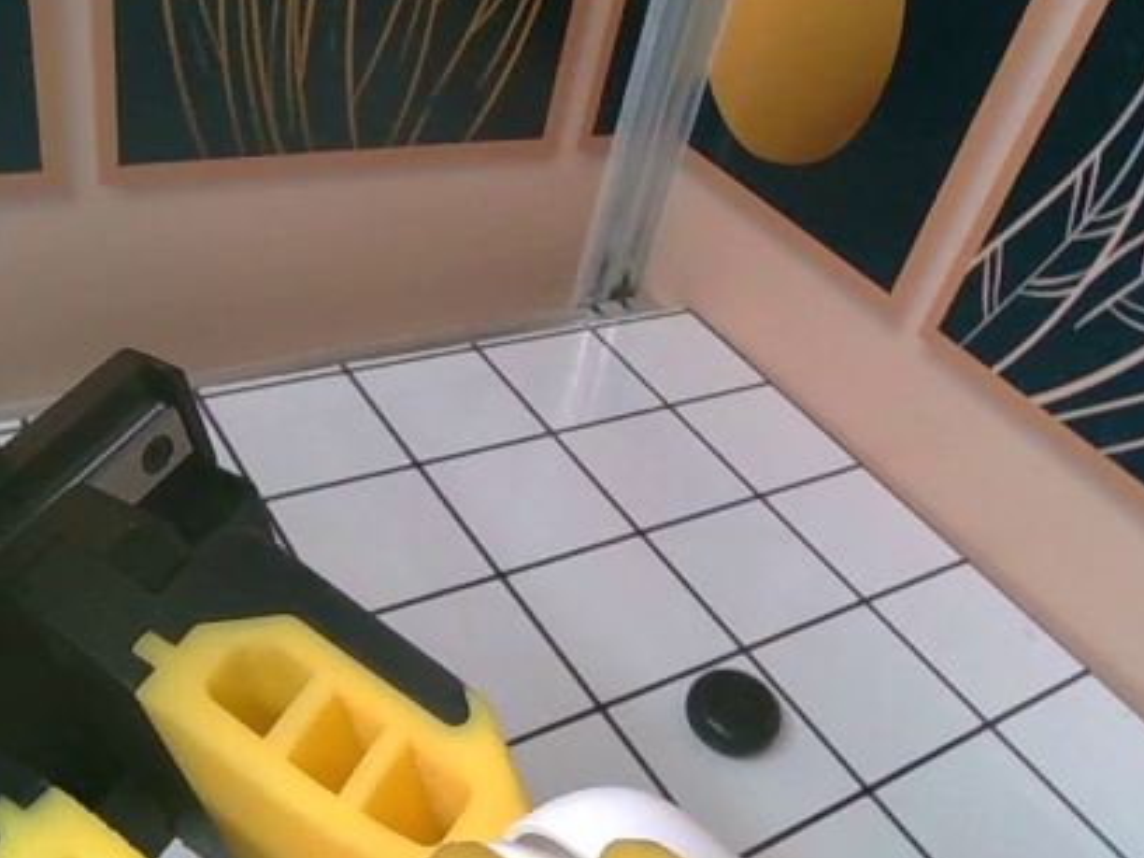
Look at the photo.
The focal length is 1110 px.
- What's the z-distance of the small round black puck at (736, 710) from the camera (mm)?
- 561 mm
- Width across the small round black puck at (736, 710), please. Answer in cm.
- 4.6 cm
